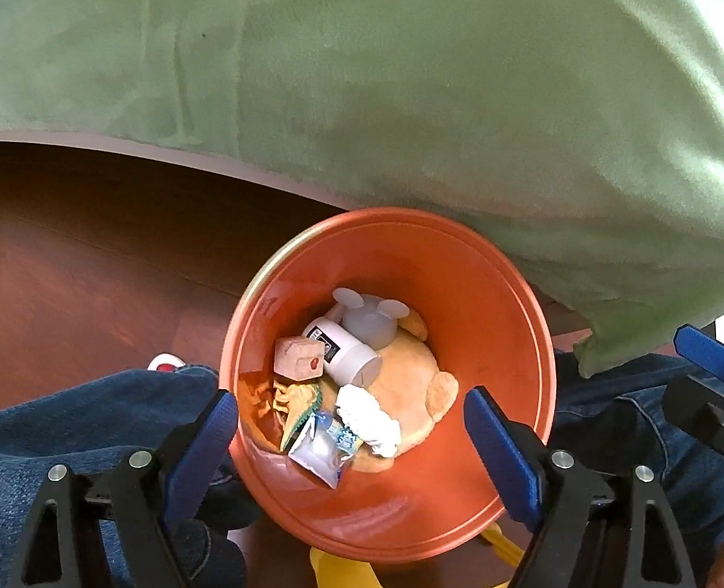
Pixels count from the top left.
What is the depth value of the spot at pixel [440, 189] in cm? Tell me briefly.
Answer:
Close to 20.2 centimeters.
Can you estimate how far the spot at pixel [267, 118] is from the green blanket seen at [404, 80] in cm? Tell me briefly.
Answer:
About 9.1 centimeters, straight-line.
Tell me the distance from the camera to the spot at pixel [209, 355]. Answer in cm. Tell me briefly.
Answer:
About 41.8 centimeters.
